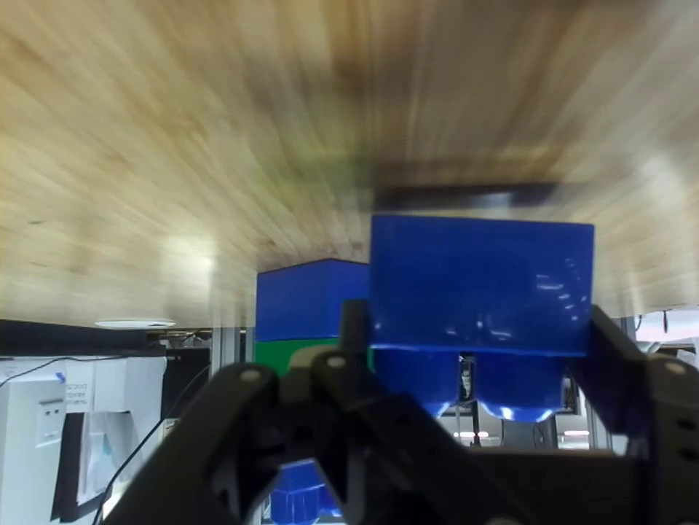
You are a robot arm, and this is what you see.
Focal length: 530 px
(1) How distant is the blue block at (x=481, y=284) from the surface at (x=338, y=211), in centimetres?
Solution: About 5.4 cm
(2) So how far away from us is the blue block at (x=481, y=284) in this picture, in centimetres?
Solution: About 14.1 cm
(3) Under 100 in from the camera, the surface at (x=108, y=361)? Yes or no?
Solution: Yes
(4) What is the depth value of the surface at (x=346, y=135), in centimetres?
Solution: About 11.0 cm
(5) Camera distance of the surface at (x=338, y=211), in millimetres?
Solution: About 172 mm
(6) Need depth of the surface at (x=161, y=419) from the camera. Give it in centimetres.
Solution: About 140.0 cm
